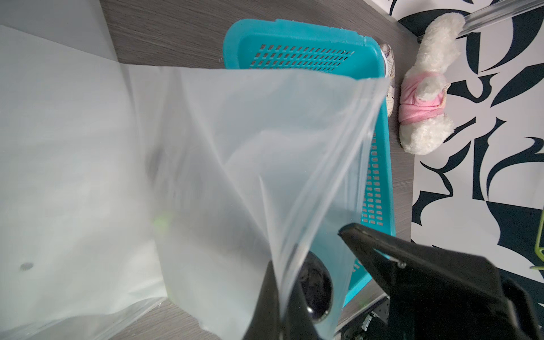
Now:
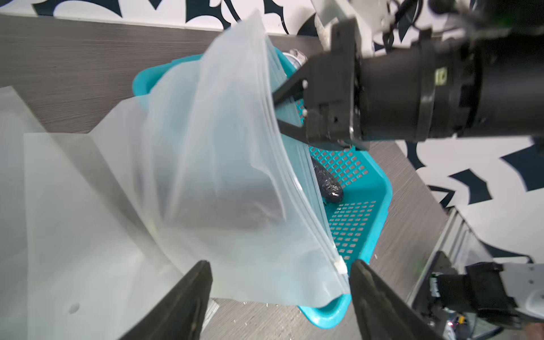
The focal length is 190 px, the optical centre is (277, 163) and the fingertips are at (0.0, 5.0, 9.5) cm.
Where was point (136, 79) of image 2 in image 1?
[231, 31]
